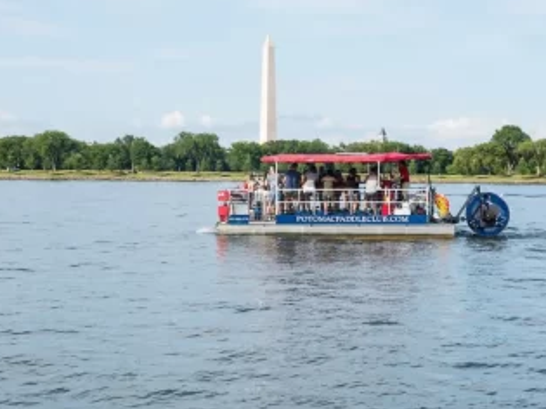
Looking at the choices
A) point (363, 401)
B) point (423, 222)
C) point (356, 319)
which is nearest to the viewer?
point (363, 401)

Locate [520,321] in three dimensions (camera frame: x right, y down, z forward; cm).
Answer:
(508, 240, 2450)

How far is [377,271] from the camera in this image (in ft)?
115

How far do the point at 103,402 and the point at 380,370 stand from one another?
471 centimetres

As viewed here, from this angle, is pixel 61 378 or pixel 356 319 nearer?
pixel 61 378

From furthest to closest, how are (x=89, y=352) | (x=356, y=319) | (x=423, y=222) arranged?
(x=423, y=222) > (x=356, y=319) > (x=89, y=352)

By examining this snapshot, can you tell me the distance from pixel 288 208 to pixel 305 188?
3.62 feet

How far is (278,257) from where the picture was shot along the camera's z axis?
1574 inches

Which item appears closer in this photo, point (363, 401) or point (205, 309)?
point (363, 401)

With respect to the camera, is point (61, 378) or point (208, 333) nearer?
point (61, 378)

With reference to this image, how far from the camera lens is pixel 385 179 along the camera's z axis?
160 feet

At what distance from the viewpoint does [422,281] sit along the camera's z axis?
107 feet

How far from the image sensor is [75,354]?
66.3ft

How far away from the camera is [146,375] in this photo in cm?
1830

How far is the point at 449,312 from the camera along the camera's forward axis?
25.9 meters

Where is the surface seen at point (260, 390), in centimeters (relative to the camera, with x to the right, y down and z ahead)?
(-17, 265, 1717)

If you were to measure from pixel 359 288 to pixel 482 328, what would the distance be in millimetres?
7297

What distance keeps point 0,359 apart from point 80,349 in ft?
5.07

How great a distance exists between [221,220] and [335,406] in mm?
34920

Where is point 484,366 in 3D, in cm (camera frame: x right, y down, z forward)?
(338, 259, 1913)

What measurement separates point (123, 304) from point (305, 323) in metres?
5.22

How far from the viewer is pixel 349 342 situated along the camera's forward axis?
2156 cm

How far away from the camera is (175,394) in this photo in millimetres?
16862
